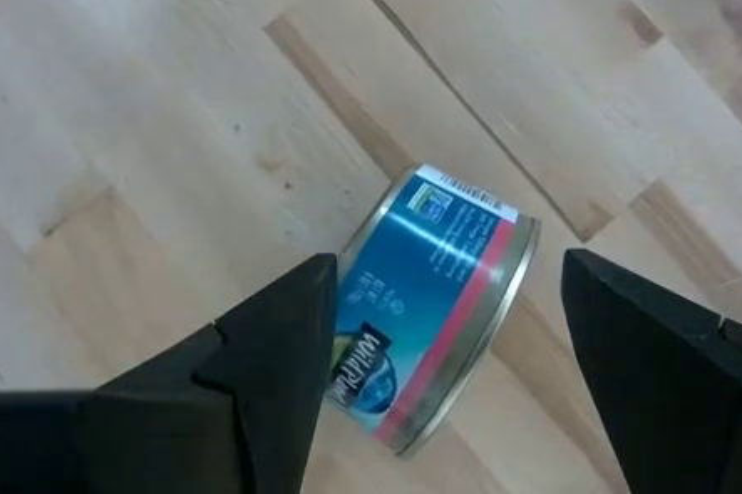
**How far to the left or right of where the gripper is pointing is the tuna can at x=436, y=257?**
Close to 0.4 cm left.

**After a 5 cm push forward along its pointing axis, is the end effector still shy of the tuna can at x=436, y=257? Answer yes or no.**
No.

